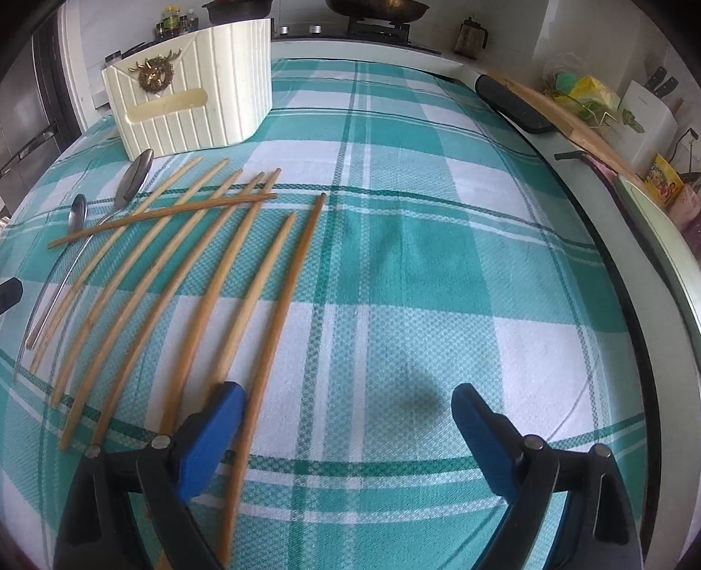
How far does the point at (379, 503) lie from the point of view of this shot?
That's 88 millimeters.
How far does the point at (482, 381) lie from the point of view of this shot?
That's 123 millimeters.
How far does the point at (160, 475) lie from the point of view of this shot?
That's 46 millimeters.
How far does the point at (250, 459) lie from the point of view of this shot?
That's 94 millimeters.
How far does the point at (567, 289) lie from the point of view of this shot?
That's 165 millimeters.
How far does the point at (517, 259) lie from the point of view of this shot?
That's 174 millimeters.
